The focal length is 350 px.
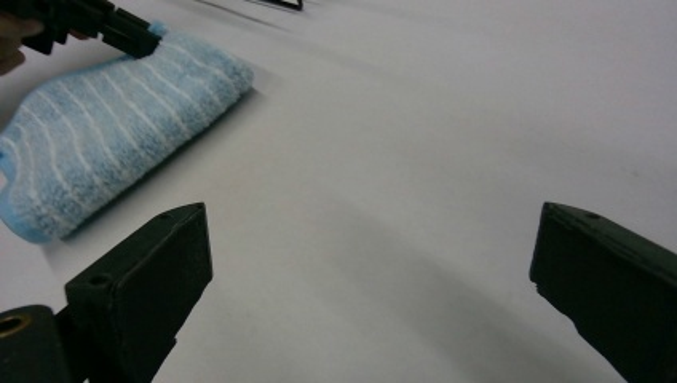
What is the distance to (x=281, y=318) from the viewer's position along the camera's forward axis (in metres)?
0.15

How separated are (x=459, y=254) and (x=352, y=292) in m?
0.05

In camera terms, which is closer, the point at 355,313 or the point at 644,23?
the point at 355,313

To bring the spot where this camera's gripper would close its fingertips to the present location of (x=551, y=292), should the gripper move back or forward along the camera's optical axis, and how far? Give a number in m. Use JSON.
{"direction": "back", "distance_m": 0.024}

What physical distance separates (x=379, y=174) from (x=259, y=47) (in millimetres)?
166

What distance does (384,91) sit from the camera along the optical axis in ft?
0.71

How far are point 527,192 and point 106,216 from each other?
23.3 centimetres

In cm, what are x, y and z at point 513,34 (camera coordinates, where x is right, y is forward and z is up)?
(11.3, 21.9, 10.1)

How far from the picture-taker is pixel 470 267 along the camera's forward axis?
5.70 inches

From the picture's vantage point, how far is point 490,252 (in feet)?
0.48

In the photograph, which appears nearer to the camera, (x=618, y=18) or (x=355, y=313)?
(x=355, y=313)

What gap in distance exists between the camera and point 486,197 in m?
0.16

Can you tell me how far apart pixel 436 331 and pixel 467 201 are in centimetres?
6.1

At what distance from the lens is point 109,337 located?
5.9 centimetres

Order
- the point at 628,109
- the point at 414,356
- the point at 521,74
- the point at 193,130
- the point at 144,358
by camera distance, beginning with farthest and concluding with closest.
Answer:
1. the point at 193,130
2. the point at 521,74
3. the point at 628,109
4. the point at 414,356
5. the point at 144,358

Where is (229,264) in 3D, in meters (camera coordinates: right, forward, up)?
(-0.053, 0.171, -0.035)

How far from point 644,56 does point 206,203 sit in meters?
0.25

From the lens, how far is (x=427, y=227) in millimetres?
159

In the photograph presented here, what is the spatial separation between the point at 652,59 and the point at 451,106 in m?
0.11

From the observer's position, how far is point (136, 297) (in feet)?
0.21

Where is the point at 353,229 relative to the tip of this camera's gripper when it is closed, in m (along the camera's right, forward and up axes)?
(-0.001, 0.055, -0.009)

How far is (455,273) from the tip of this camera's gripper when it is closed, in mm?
58

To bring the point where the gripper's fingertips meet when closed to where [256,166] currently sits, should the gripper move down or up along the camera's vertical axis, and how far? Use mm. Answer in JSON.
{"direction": "up", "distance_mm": 23}

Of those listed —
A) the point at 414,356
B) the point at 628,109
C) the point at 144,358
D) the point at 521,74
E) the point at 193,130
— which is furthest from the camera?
the point at 193,130

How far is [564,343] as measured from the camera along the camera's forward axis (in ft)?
0.40

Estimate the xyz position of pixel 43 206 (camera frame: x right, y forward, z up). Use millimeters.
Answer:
(-158, 185, -8)
